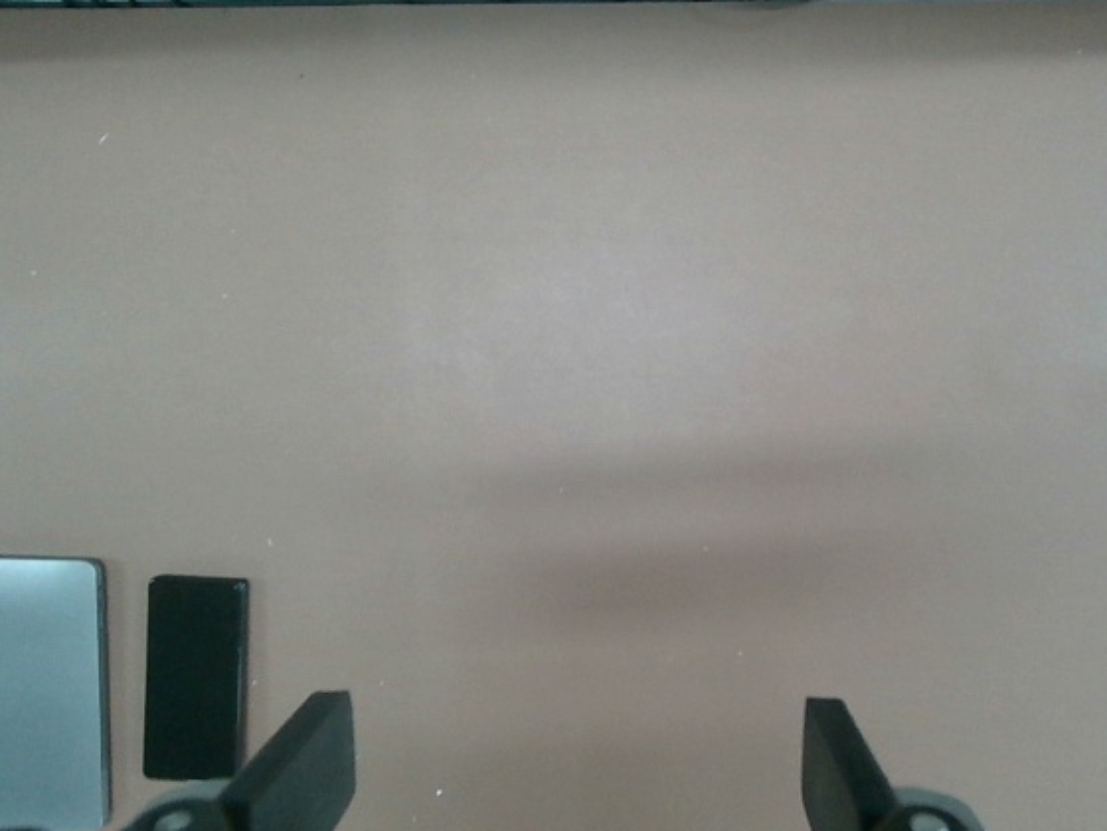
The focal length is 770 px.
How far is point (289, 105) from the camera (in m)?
0.55
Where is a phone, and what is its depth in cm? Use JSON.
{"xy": [196, 675], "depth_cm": 57.6}
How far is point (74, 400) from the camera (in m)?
0.57
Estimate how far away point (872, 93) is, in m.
0.56
